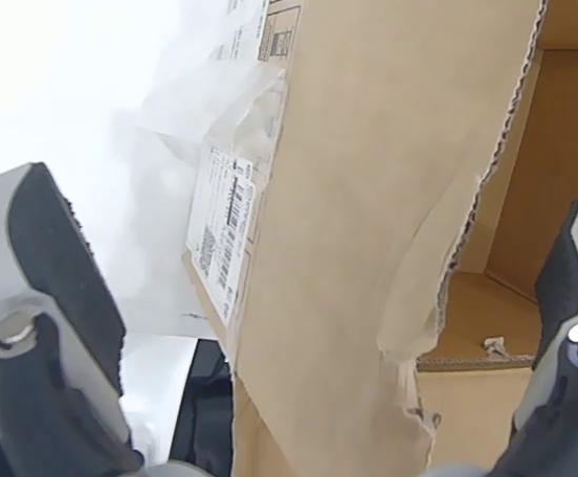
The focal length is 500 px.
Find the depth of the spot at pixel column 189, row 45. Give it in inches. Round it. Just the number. 13
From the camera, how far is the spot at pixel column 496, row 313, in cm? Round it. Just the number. 39
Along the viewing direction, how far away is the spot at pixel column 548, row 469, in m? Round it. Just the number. 0.07
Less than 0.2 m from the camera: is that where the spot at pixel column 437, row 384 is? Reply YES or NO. NO
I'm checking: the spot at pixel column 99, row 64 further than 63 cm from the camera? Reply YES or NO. NO
